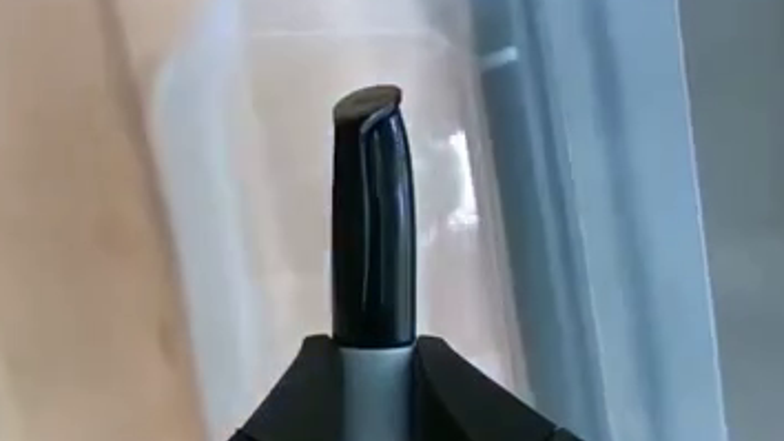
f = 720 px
Q: Planning a pinch grasp: is the black cap at <368, 238> narrower than the 0.97 inches finger gap? Reply YES or NO.
A: YES
Q: What's the real length of the black cap at <368, 238>, longest dimension?
A: 1.5 inches
Q: How far from the camera would you say the black cap at <368, 238> is?
A: 3.9 inches
